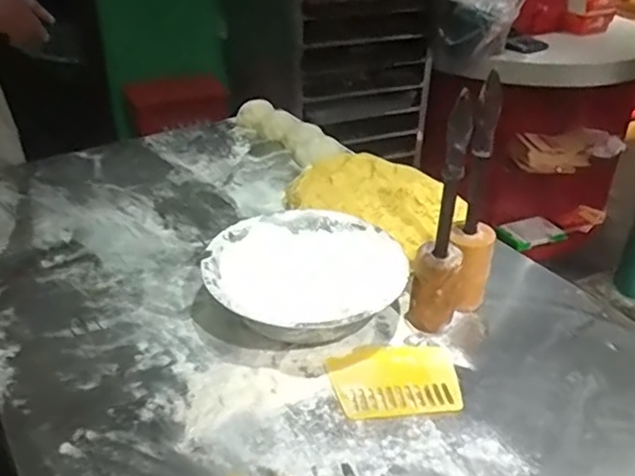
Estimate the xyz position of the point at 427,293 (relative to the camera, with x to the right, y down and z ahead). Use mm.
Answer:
(146, 75, 848)

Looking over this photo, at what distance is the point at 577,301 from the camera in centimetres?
97.3

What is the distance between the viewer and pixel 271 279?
964mm

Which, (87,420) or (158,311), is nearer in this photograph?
(87,420)

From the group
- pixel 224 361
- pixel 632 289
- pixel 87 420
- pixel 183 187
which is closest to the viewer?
pixel 87 420

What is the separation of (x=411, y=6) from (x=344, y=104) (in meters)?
0.36

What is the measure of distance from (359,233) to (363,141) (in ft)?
4.13

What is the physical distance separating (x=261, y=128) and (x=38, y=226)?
1.926 ft

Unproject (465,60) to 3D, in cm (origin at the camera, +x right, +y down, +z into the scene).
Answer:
(47.2, -56.7, 203.4)

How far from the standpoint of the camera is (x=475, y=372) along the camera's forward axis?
2.698ft

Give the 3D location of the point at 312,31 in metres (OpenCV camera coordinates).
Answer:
(-0.014, -0.593, 1.829)

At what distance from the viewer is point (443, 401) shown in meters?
0.77

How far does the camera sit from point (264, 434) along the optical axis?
2.366ft

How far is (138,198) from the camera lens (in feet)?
3.89

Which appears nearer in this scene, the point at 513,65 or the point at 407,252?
the point at 407,252

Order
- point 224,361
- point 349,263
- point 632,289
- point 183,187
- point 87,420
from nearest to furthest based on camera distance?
point 87,420 → point 224,361 → point 349,263 → point 183,187 → point 632,289

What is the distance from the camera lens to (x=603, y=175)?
2414mm

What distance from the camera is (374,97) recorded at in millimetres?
2095

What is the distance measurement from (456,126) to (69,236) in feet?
2.32

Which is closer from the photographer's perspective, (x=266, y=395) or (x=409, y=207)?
(x=266, y=395)

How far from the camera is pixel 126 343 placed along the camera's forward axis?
0.86 meters

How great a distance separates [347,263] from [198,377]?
30.0cm

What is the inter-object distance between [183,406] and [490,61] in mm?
1607
